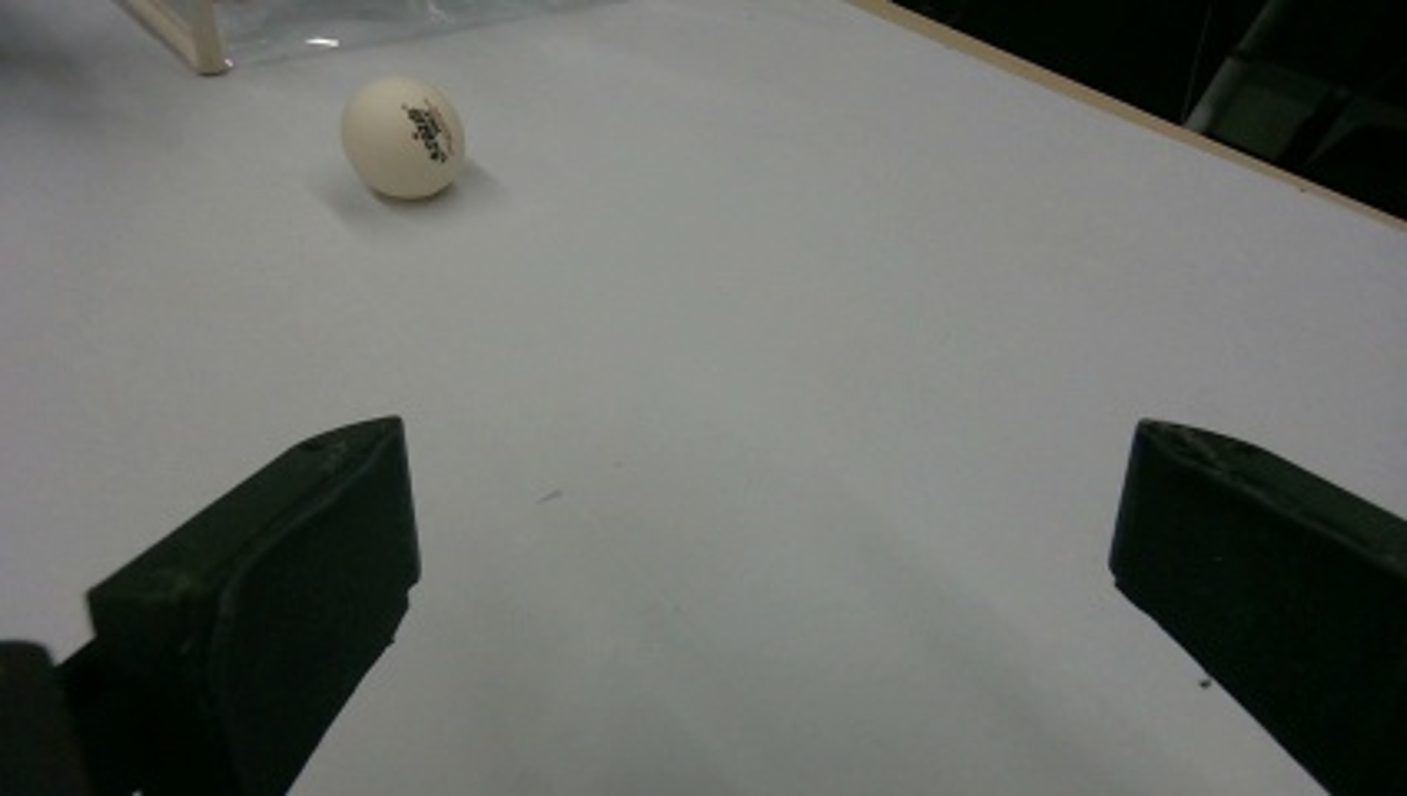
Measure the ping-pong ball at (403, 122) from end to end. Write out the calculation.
Physical size ~ 3.9 cm
Endpoints: (403, 77), (403, 197)
Size in the image = 197 - 77 = 120 px
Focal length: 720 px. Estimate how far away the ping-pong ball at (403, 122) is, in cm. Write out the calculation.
Distance = focal length * physical size / size in the image = 720 * 3.9 / 120 = 23.4 cm
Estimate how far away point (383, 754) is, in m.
0.133
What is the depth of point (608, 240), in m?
0.253
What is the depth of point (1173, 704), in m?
0.160
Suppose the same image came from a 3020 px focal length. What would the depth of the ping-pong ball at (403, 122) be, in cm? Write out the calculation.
Distance = focal length * physical size / size in the image = 3020 * 3.9 / 120 = 98.2 cm
